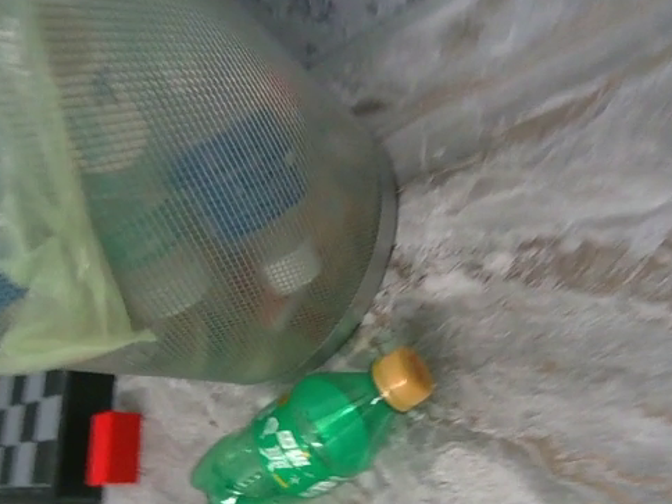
### Teleop here, how wide is the green soda bottle near (321,435) so I can set the jaws? [millimeters] Tell me briefly.
56 millimeters wide.

### Tell me if the orange cap near (400,374) would slide into a 40 millimeters opening without touching the sides.
Yes.

### i need the depth for the green soda bottle near (321,435)
[millimeters] Tell me briefly.
278 millimeters, roughly.

### Give me the range from the camera to the orange cap near (400,374). [millimeters] Tell me briefly.
Depth: 269 millimeters.

